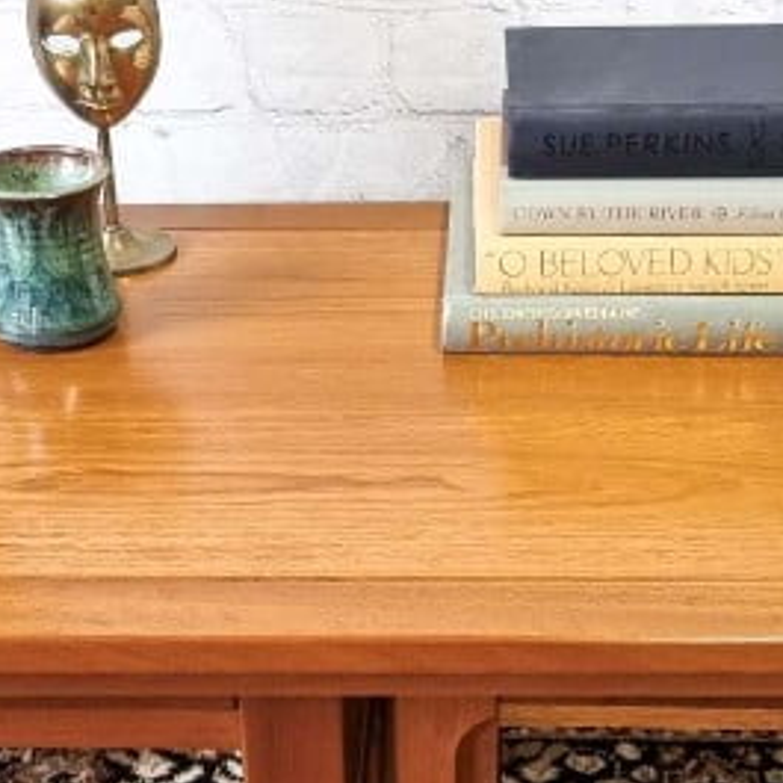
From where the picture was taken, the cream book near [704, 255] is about 128 centimeters away.
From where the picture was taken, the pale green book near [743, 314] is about 128 centimeters away.
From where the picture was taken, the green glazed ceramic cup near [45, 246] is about 127 centimeters away.
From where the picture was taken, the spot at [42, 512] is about 117 centimeters away.
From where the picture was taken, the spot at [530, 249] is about 129 centimeters away.
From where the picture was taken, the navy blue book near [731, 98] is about 127 centimeters away.
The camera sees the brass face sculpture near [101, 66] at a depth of 133 centimeters.
